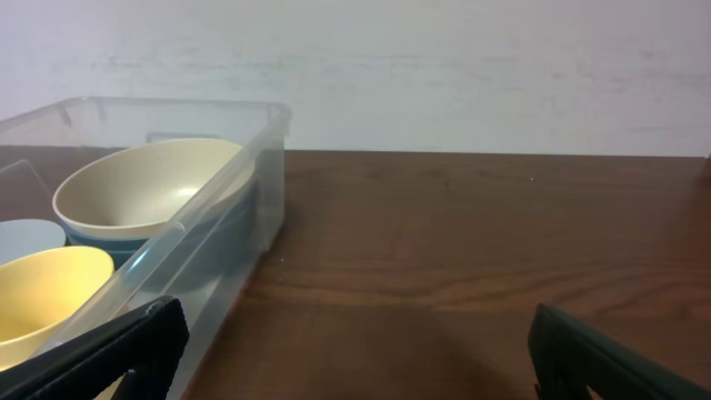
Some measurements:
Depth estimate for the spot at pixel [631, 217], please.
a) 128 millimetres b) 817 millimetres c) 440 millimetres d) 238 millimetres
c
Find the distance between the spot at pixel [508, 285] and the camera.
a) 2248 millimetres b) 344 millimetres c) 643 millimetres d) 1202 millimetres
b
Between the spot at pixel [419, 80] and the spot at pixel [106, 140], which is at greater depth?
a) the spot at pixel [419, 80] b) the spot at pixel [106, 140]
a
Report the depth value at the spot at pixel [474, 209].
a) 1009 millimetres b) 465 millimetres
b
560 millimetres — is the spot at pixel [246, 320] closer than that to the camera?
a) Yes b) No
a
